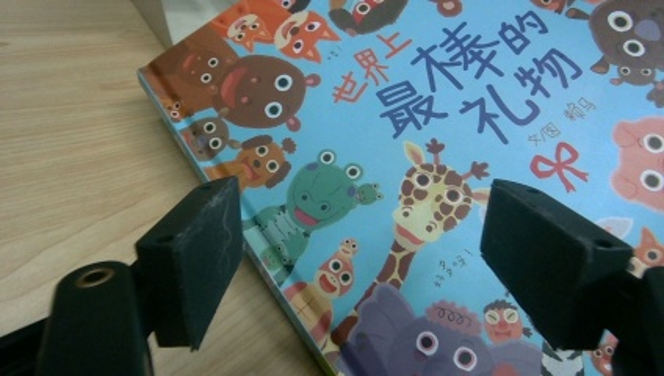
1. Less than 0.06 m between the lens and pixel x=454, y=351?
No
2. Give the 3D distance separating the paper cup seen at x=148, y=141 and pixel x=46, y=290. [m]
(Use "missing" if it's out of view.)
missing
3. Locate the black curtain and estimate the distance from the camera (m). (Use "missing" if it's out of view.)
missing
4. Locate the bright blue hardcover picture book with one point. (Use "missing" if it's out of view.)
x=439, y=157
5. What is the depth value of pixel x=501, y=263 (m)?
Around 0.085 m
